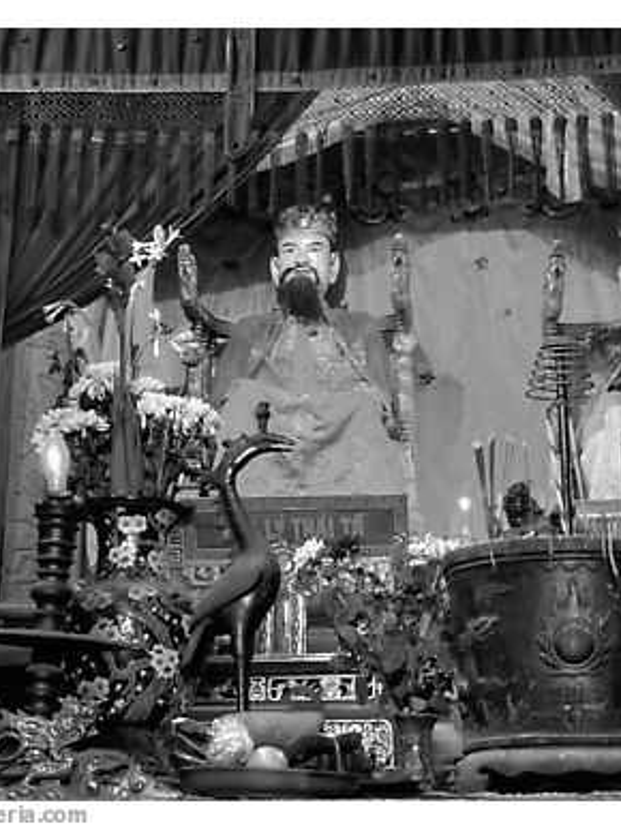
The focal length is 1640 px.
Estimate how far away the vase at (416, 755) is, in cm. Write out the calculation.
Opposite edges: (423, 713), (423, 789)
Actual size: about 18.1 cm
Size in pixels = 789 - 713 = 76 px
Depth = focal length * actual size / size in pixels = 1640 * 18.1 / 76 = 390.6 cm
